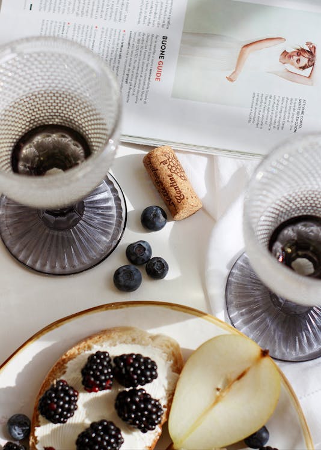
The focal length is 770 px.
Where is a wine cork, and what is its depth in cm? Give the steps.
Pixel: (172, 182)
Opposite edges: (154, 149), (189, 215)
Span in pixels = √((189 − 154)² + (215 − 149)²) = 75 px
Real span ≈ 4.4 cm
Distance from the camera = focal length × real span ÷ span in pixels = 770 × 4.4 ÷ 75 = 45.2 cm
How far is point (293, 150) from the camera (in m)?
0.387
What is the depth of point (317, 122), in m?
0.466
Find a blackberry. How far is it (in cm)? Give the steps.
Pixel: (139, 409)
Opposite edges: (117, 395), (160, 422)
Span in pixels = √((160 − 117)² + (422 − 395)²) = 51 px
Real span ≈ 2.7 cm
Distance from the camera = focal length × real span ÷ span in pixels = 770 × 2.7 ÷ 51 = 40.8 cm
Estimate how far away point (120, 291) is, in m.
0.445
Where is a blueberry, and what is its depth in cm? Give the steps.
Pixel: (127, 278)
Opposite edges: (113, 279), (141, 276)
Span in pixels = √((141 − 113)² + (279 − 276)²) = 28 px
Real span ≈ 1.6 cm
Distance from the camera = focal length × real span ÷ span in pixels = 770 × 1.6 ÷ 28 = 44.0 cm
